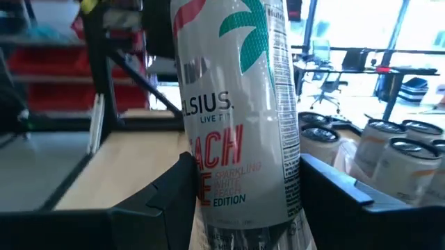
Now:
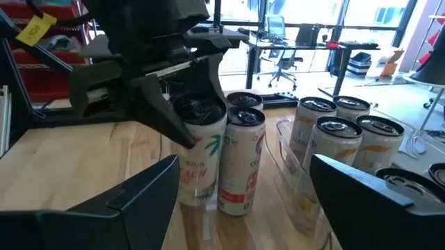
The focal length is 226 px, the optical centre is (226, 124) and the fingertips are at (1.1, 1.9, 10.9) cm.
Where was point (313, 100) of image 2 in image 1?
[381, 122]
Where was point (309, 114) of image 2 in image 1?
[378, 134]
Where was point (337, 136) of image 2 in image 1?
[413, 156]
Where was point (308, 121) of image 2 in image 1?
[377, 141]
